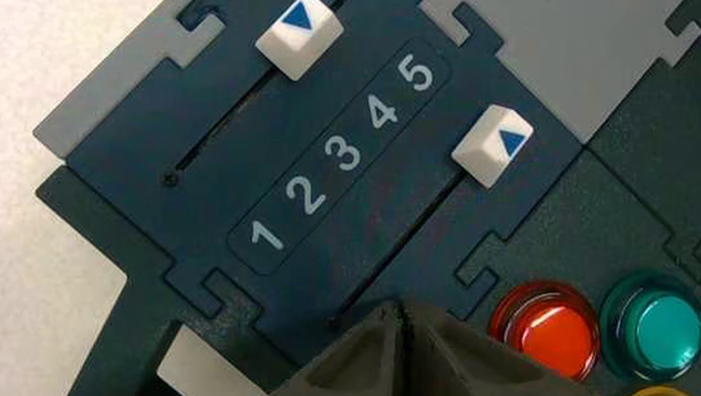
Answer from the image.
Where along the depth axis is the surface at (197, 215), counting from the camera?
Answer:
approx. 14.3 centimeters
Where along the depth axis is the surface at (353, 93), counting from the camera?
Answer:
approx. 15.2 centimeters
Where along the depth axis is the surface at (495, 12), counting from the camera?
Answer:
approx. 16.0 centimeters
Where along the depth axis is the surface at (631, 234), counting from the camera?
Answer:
approx. 16.1 centimeters
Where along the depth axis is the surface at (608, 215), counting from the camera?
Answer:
approx. 16.0 centimeters
